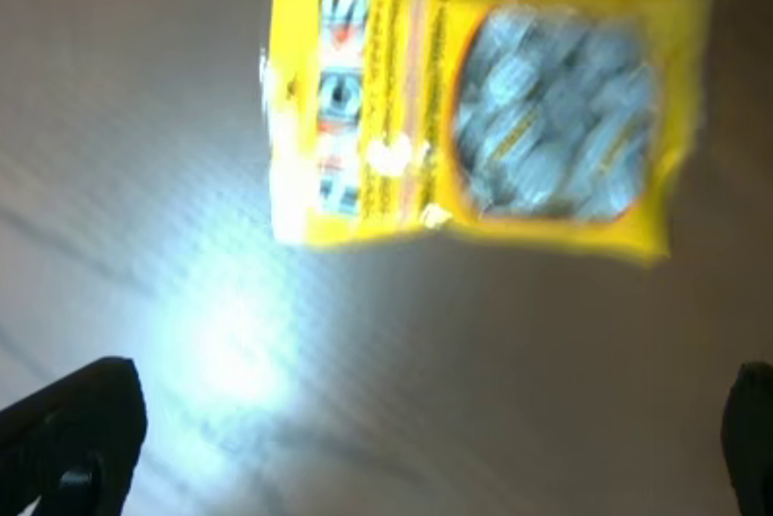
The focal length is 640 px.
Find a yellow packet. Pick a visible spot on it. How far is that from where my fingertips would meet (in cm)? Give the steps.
Where the fingertips would meet: pixel (422, 393), depth ~ 9.5 cm
Yellow packet: pixel (483, 108), depth ~ 23.8 cm
Forward = object depth - fingertip depth = 23.8 - 9.5 = 14.3 cm
Right of the fingertips ~ 2.1 cm
Down from the fingertips ~ -5.6 cm
Total distance = sqrt(forward**2 + right**2 + down**2) = sqrt(14.3**2 + 2.1**2 + (-5.6)**2) = 15.5 cm
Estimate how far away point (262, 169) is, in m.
0.27
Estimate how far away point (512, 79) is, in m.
0.24
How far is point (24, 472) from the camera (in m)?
0.07
